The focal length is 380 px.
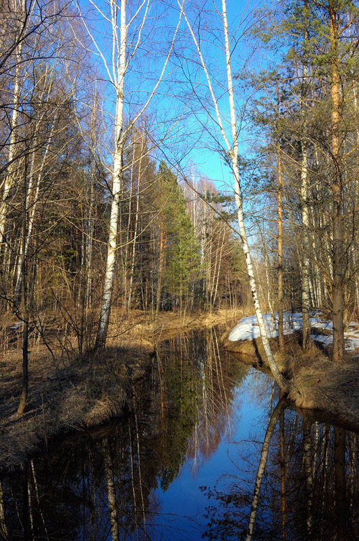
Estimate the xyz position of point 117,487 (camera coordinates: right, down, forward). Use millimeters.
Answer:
(-846, 2971, 5176)

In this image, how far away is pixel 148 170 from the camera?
21.4 m

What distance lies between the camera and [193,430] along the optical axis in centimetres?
732

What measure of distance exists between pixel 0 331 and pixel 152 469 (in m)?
5.92

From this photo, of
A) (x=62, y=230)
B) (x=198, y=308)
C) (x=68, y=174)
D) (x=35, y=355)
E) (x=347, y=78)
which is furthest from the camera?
(x=198, y=308)

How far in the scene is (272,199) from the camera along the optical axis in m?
12.4

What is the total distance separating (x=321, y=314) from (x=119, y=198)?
9374mm

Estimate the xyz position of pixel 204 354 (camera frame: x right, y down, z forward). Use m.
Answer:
(1.02, 3.50, 15.73)

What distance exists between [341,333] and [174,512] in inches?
226

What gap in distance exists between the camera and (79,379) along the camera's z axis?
791 centimetres

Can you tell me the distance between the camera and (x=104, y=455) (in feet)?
20.1

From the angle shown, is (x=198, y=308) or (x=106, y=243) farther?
(x=198, y=308)

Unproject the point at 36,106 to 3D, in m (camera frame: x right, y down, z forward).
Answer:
(-2.64, -3.01, 6.96)

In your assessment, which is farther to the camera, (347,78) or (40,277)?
(40,277)

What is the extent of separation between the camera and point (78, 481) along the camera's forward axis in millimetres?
5344

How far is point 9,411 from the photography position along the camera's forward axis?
629 cm

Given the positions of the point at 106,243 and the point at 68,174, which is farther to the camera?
the point at 68,174

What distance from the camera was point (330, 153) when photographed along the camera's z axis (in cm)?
805

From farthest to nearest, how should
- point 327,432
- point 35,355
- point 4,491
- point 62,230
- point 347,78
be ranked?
point 62,230
point 35,355
point 347,78
point 327,432
point 4,491

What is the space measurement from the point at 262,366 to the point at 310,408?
15.4ft

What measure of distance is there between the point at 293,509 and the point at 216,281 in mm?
31316

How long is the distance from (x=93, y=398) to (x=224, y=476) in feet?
9.98

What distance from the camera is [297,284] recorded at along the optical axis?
1443 centimetres
